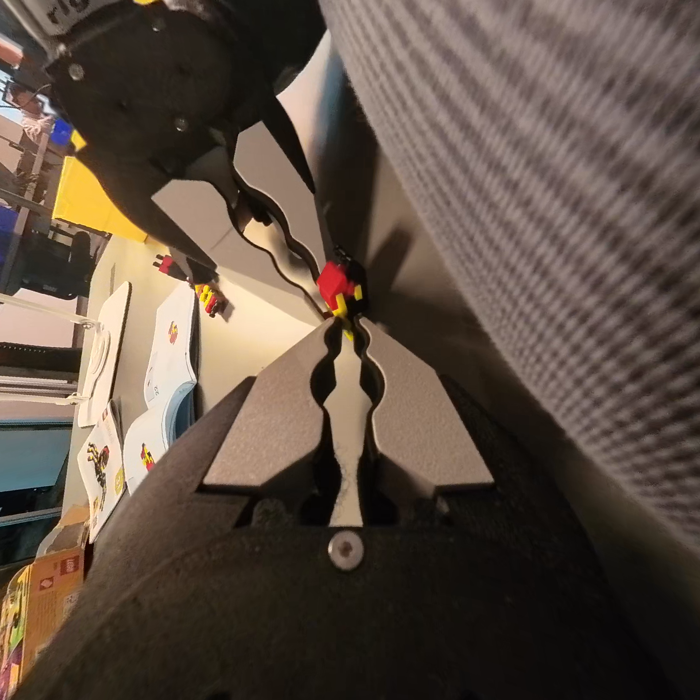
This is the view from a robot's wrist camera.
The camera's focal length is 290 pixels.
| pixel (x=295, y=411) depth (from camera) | 83 mm |
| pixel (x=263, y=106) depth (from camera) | 141 mm |
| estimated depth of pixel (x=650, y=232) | 33 mm |
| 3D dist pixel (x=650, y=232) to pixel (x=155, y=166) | 175 mm |
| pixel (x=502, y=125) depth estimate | 43 mm |
